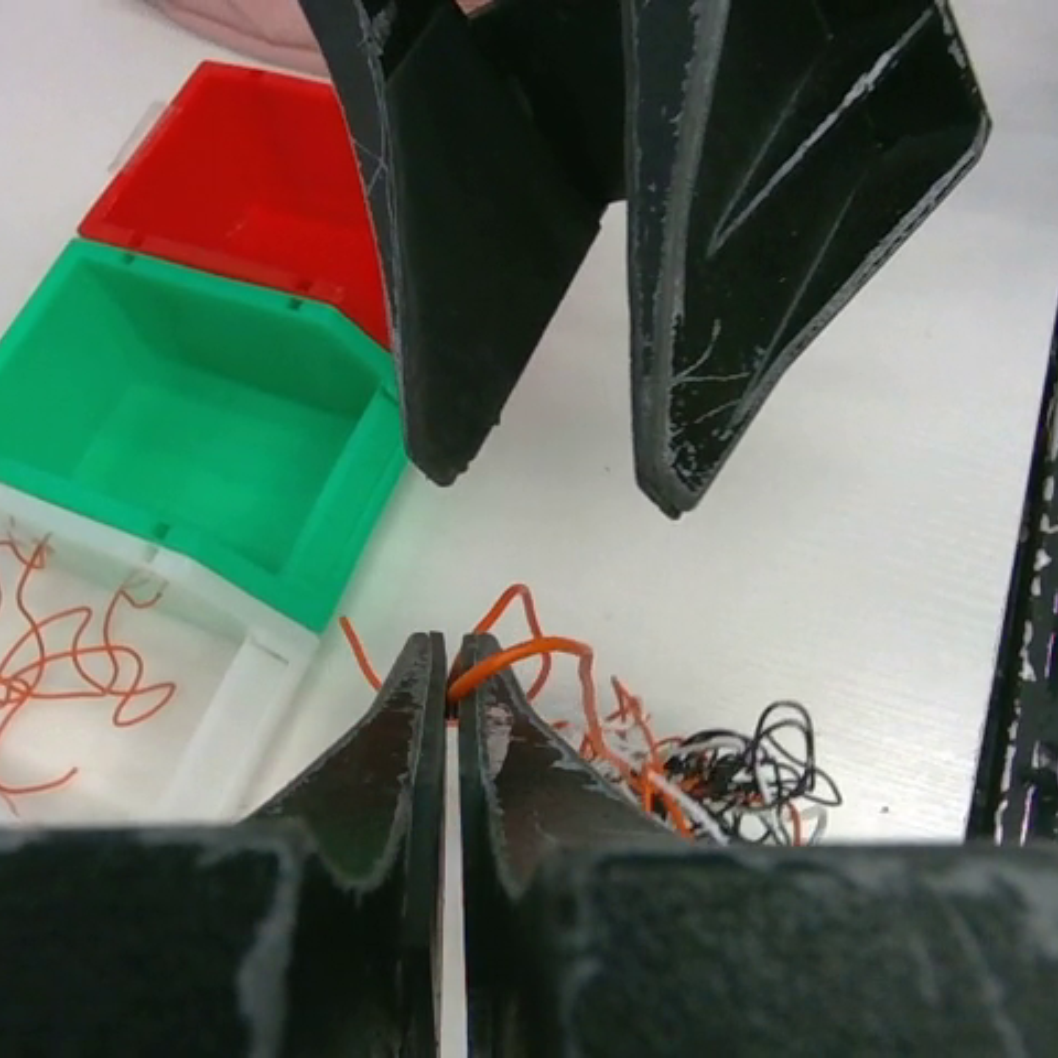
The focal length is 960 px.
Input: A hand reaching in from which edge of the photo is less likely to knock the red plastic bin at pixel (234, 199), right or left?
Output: right
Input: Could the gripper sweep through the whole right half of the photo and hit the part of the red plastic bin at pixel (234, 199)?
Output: no
